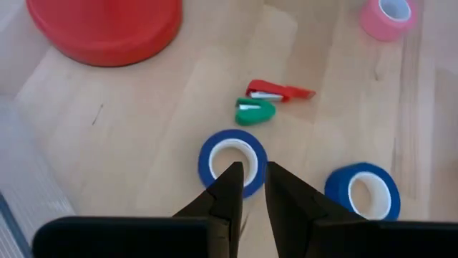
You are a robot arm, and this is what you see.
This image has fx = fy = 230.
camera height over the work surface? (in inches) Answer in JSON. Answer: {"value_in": 9}
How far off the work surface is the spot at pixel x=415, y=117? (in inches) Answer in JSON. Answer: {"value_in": 0}
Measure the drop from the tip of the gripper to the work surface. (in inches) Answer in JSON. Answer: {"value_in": 5}
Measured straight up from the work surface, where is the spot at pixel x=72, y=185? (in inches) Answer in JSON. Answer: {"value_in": 0}
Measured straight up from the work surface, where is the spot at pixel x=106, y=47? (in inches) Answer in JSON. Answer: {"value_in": 1}
